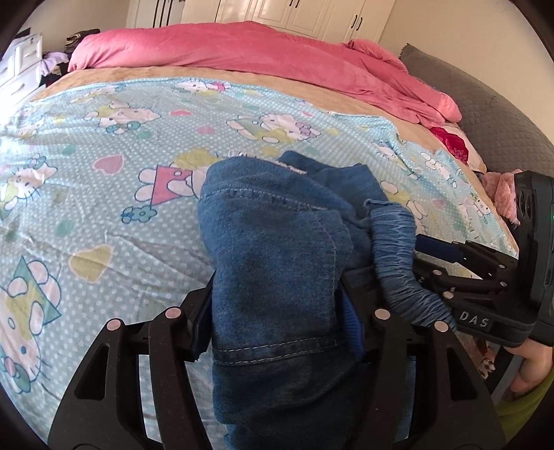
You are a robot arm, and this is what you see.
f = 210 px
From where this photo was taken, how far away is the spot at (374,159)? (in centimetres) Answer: 30.4 centimetres
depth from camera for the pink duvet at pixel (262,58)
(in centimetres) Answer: 48.0 centimetres
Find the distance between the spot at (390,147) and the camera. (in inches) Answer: 14.6 inches
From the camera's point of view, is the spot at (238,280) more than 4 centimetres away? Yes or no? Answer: Yes
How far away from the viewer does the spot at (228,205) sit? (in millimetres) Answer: 116 millimetres
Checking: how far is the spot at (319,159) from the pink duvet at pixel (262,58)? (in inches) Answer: 18.0 inches
